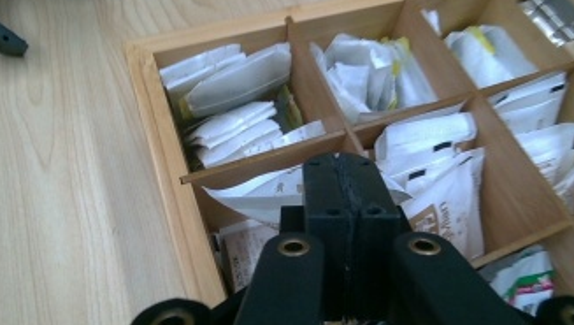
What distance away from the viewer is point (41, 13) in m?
0.28

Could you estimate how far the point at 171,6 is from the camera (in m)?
0.30

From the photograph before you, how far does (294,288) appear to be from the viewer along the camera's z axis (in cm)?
6.1

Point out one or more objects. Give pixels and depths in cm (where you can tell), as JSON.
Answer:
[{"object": "metal hinge", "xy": [555, 14], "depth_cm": 20.8}, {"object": "white packet", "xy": [271, 194]}]

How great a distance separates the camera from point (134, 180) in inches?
8.98

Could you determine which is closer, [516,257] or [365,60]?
[516,257]

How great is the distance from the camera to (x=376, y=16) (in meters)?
0.21

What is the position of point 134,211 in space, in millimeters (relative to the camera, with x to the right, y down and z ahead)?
(-86, 28, 219)

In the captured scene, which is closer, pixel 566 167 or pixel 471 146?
pixel 471 146

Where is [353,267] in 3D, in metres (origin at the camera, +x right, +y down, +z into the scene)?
(0.014, 0.022, 0.081)

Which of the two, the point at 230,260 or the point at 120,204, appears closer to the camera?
the point at 230,260

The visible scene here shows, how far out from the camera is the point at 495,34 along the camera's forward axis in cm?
23.1

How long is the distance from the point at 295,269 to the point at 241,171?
0.09m

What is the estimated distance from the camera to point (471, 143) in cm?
18.3

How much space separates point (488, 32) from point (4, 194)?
0.30 metres

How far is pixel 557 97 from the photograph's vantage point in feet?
0.64
